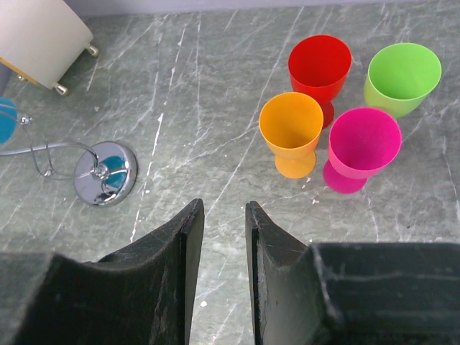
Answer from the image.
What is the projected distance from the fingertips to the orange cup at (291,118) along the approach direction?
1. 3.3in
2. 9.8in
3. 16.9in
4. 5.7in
2
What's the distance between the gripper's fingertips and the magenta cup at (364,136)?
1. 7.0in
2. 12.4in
2
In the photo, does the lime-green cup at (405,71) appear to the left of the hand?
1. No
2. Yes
1
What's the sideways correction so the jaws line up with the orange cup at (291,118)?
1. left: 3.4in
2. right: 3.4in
2
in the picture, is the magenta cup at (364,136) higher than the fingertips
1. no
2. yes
2
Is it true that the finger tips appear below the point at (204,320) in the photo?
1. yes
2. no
2
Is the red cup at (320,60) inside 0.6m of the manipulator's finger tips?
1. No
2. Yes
2
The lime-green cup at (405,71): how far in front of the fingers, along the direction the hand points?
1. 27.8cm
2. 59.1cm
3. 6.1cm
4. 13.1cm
1
